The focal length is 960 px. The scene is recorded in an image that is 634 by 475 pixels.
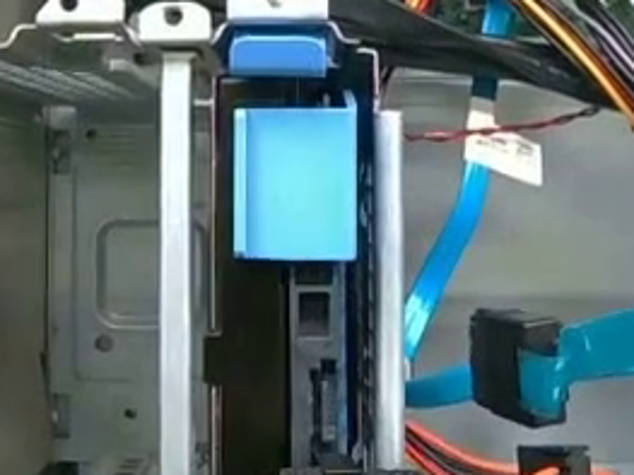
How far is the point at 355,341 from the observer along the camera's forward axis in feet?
0.582

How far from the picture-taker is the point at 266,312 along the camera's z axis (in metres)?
0.171

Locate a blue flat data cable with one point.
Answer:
[615, 338]

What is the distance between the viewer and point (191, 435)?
0.172m

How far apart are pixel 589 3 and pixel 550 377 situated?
11.4 cm

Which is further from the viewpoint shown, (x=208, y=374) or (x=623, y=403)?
(x=623, y=403)

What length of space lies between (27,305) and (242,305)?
0.142 m

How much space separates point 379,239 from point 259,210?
0.025 meters

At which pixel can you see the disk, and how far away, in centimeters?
(295,355), 17.1 centimeters

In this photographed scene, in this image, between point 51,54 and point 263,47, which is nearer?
point 263,47

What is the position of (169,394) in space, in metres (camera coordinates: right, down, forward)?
(-0.026, 0.027, 0.170)

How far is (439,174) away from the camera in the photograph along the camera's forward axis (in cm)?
32.0

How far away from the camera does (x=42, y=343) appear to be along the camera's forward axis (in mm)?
307

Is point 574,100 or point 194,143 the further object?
point 574,100

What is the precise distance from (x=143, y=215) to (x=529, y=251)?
130mm

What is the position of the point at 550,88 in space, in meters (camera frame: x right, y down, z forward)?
(0.062, -0.040, 0.255)

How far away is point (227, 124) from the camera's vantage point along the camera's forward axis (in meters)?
0.167

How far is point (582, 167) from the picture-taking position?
1.066ft

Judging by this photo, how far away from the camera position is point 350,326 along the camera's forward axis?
17.6cm

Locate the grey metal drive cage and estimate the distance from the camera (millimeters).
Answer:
[109, 283], 319 millimeters
